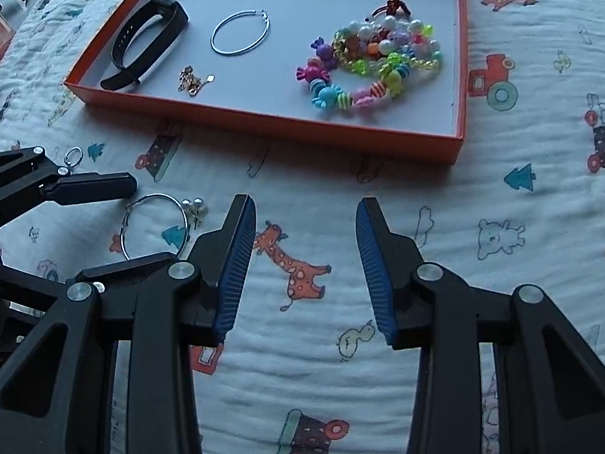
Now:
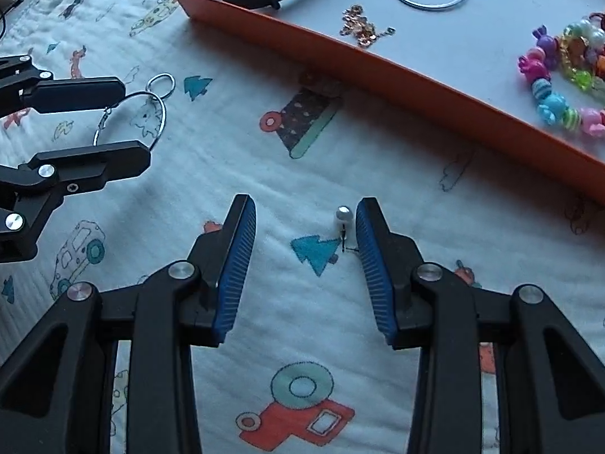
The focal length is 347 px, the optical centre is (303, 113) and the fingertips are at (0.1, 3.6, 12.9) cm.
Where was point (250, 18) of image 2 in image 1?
[118, 97]
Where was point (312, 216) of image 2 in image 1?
[172, 215]
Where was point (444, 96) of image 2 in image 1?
[242, 117]
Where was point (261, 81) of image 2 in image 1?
[134, 136]
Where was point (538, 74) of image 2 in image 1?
[313, 76]
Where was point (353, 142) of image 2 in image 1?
[190, 162]
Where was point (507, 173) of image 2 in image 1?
[296, 155]
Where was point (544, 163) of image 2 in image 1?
[328, 140]
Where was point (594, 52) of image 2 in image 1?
[363, 43]
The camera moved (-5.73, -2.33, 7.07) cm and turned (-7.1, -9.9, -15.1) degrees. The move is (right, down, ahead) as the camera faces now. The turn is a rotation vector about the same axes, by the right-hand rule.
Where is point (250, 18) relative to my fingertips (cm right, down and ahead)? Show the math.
Same point in image 1: (118, 97)
Lens distortion: too large to triangulate
Depth ≈ 16.3 cm
Right of the camera ≈ -2.6 cm
Down from the camera ≈ -4.7 cm
From the fingertips = (right, down, depth) - fingertips = (-2.6, -4.7, 16.3) - (0.1, 3.6, 12.9) = (-2.7, -8.3, 3.4) cm
Would the fingertips close on that exact spot? no
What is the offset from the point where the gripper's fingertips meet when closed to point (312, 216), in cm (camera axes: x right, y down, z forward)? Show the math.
Same point in image 1: (172, 215)
Lens distortion: too large to triangulate
Depth ≈ 13.4 cm
Right of the camera = (x - centre x) · depth / focal length = (312 - 303) · 13.4 / 347 = 0.3 cm
Down from the camera = (y - centre y) · depth / focal length = (216 - 113) · 13.4 / 347 = 4.0 cm
From the fingertips = (right, down, depth) - fingertips = (0.3, 4.0, 13.4) - (0.1, 3.6, 12.9) = (0.2, 0.4, 0.5) cm
Would the fingertips close on that exact spot? yes
